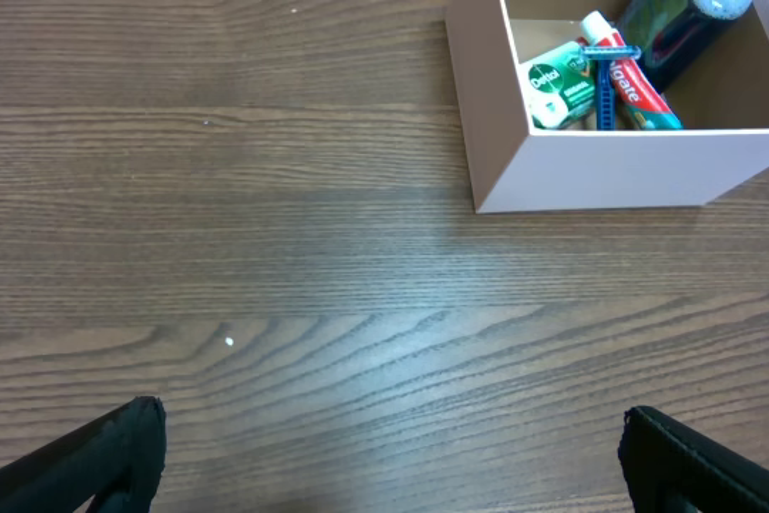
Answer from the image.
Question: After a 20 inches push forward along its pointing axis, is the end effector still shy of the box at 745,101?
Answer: Nope.

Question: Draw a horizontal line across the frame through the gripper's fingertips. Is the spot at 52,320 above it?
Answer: Yep.

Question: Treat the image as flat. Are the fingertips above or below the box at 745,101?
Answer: Below.

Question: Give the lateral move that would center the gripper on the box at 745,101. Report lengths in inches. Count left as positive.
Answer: -9.5

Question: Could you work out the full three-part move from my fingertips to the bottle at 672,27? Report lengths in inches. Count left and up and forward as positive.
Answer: -7.6, +3.0, +11.3

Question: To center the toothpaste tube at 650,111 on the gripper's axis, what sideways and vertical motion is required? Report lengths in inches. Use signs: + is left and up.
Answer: -7.4, +0.8

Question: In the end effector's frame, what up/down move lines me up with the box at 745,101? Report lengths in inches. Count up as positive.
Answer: +1.2

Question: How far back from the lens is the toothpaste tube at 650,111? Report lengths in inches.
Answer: 13.4

